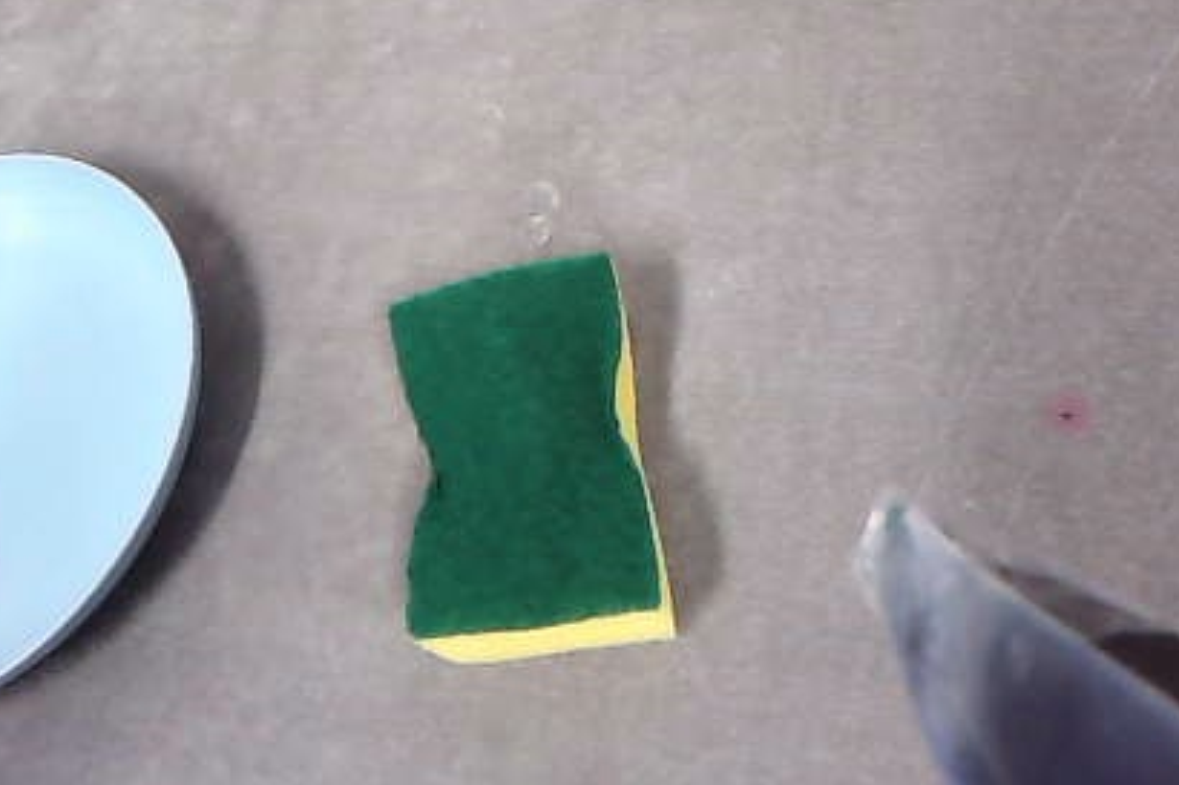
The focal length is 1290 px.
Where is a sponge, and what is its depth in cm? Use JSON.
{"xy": [539, 547], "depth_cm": 32.8}
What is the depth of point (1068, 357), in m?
0.33
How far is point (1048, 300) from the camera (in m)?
0.34
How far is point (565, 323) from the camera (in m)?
0.35
